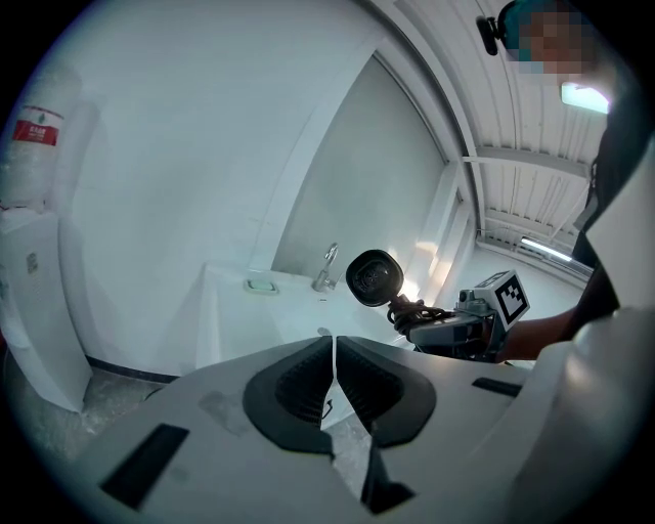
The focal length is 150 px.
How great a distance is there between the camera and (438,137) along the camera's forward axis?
1235 mm

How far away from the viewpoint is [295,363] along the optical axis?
6.5 cm

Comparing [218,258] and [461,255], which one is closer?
[218,258]

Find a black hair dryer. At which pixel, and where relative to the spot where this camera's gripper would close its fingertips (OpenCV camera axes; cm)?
[374, 278], offset (4.6, -3.2, 7.1)

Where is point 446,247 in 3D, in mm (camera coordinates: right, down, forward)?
(2015, -242, 2270)

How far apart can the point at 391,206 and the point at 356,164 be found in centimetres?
49.2

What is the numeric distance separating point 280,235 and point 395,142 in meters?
1.127

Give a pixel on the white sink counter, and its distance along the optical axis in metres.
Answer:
(230,306), 0.405 metres

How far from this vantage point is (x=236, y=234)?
0.535 m

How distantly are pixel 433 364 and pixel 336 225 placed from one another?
0.926 m

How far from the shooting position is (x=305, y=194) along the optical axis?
0.765 m

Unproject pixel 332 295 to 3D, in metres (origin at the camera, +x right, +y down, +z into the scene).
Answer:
(0.016, 0.179, 0.799)

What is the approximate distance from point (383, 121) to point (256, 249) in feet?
3.883

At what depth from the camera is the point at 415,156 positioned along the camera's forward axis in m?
1.144

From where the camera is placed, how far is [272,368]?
0.061 metres

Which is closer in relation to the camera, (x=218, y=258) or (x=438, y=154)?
(x=218, y=258)

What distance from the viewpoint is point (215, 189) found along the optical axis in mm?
438

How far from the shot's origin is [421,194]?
1.394 m

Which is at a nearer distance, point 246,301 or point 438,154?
point 246,301
